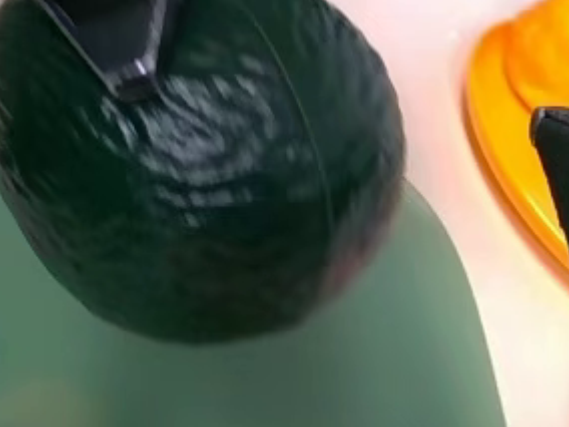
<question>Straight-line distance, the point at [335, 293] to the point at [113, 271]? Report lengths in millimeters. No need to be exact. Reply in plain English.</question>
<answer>27 mm or so.</answer>
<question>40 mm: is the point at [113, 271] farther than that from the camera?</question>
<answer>yes</answer>
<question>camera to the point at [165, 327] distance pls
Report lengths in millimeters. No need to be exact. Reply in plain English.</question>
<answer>I'd estimate 92 mm.</answer>
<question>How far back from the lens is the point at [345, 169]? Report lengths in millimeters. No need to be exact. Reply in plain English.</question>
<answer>The camera is 89 mm from the point at [345, 169].</answer>
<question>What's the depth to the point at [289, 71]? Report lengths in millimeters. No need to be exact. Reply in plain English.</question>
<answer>Somewhere near 87 mm.</answer>
